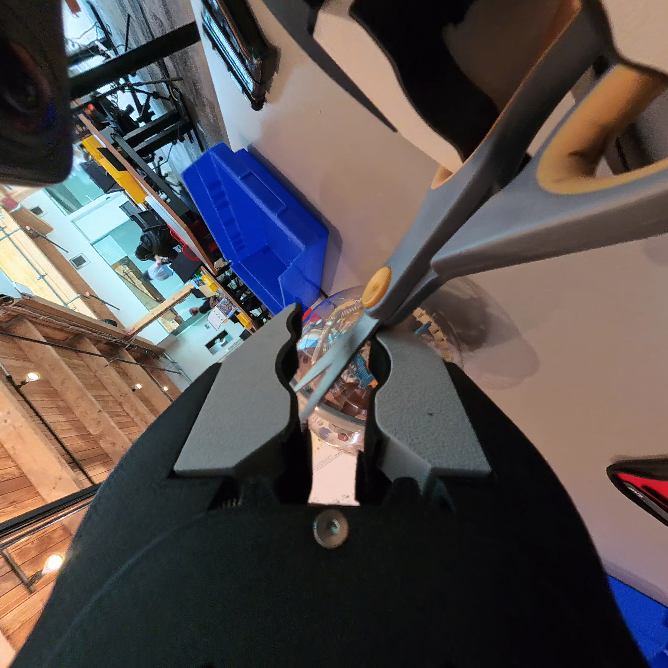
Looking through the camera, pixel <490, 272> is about 24 cm away.
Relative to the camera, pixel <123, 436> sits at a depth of 417 cm.
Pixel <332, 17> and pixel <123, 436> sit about 541 cm from each other.
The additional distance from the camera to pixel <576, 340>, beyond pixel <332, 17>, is 15 cm.
